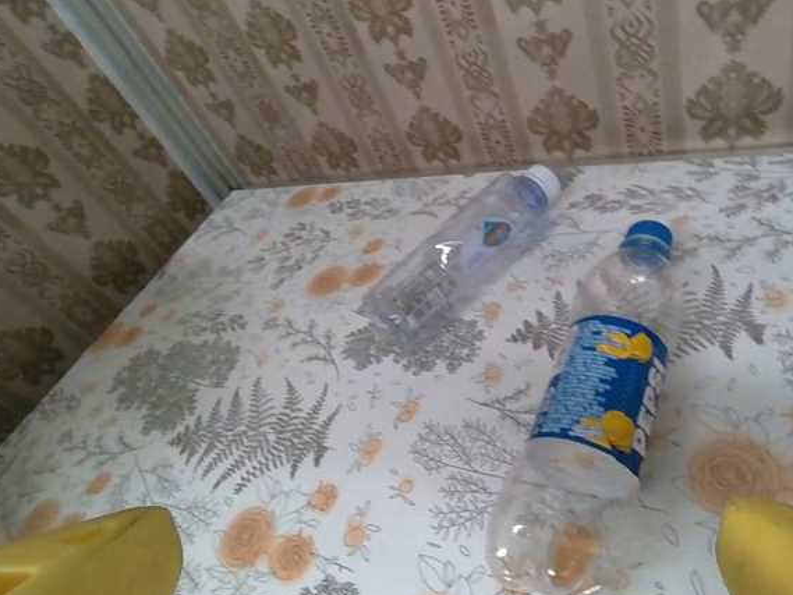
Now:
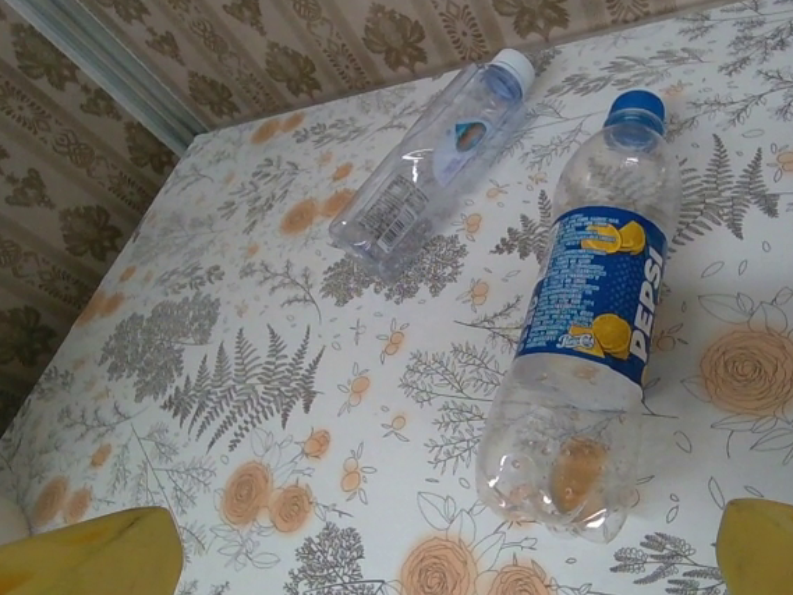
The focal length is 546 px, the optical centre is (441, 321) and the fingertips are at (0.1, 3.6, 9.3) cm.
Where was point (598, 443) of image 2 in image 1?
[594, 528]
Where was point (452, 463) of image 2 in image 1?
[454, 530]
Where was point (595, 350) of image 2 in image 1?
[603, 441]
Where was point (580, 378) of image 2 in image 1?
[588, 465]
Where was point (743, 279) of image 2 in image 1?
[731, 395]
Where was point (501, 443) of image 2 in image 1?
[512, 516]
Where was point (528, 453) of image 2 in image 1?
[537, 527]
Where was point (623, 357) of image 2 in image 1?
[626, 451]
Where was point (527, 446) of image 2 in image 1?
[537, 521]
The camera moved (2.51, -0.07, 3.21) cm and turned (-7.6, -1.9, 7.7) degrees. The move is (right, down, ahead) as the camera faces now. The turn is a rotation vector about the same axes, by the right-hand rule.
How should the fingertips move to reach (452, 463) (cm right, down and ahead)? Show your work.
Same point in image 1: (454, 530)
Lens distortion: small
With the camera's turn undone = (454, 530) rotated by (7.6, 1.9, -7.7) degrees = (493, 446)
Parallax in x = 493 - 452 = 41 px
Pixels from centre = 493 - 441 = 52 px
Depth = (focal length * move right - pixels from centre * move ahead) / parallax = (546 * 2.51 - 52 * 3.21) / 41 = (1370.46 - 166.92) / 41 = 1203.54 / 41 = 29.4 cm
Right of the camera = (x - centre x) * depth / focal length = (452 - 441) * 29.4 / 546 = 0.6 cm
Down from the camera = (y - centre y) * depth / focal length = (463 - 321) * 29.4 / 546 = 7.6 cm
From the fingertips = (right, down, depth) - fingertips = (0.6, 7.6, 29.4) - (0.1, 3.6, 9.3) = (0.5, 4.0, 20.1) cm
If I closed now, would that point be between the fingertips? no
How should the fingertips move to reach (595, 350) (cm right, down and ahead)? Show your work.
Same point in image 1: (603, 441)
Lens distortion: small
With the camera's turn undone = (603, 441) rotated by (7.6, 1.9, -7.7) degrees = (630, 344)
Parallax in x = 630 - 595 = 35 px
Pixels from centre = 630 - 441 = 189 px
Depth = (focal length * move right - pixels from centre * move ahead) / parallax = (546 * 2.51 - 189 * 3.21) / 35 = (1370.46 - 606.69) / 35 = 763.77 / 35 = 21.8 cm
Right of the camera = (x - centre x) * depth / focal length = (595 - 441) * 21.8 / 546 = 6.1 cm
Down from the camera = (y - centre y) * depth / focal length = (350 - 321) * 21.8 / 546 = 1.2 cm
From the fingertips = (right, down, depth) - fingertips = (6.1, 1.2, 21.8) - (0.1, 3.6, 9.3) = (6.0, -2.4, 12.5) cm
If I closed now, would that point be between the fingertips? no
